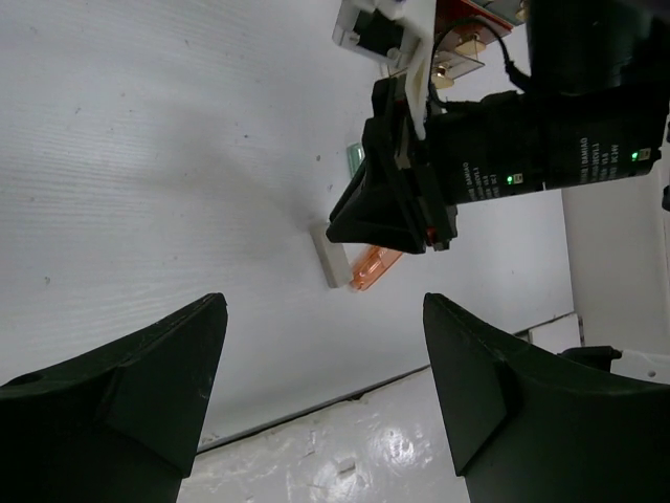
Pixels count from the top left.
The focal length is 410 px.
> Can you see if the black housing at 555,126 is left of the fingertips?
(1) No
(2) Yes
(1) No
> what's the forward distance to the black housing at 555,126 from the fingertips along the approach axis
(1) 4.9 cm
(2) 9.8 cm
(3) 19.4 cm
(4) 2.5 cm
(2) 9.8 cm
